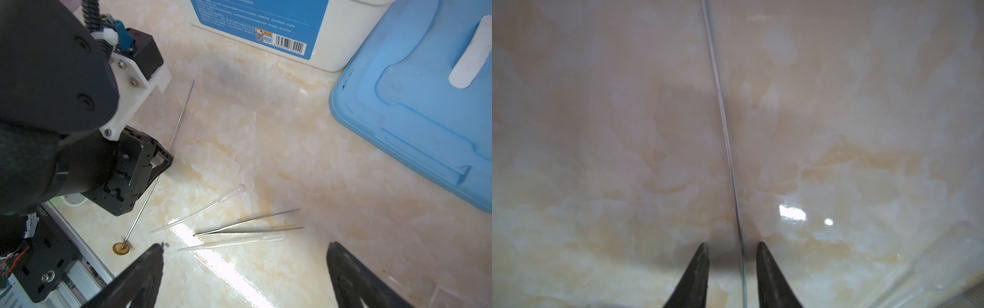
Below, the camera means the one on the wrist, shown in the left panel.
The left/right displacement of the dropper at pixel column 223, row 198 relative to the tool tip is 1.0 inches to the left.
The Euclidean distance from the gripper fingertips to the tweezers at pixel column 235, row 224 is 5.1 inches.
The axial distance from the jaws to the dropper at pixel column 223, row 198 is 4.8 inches.
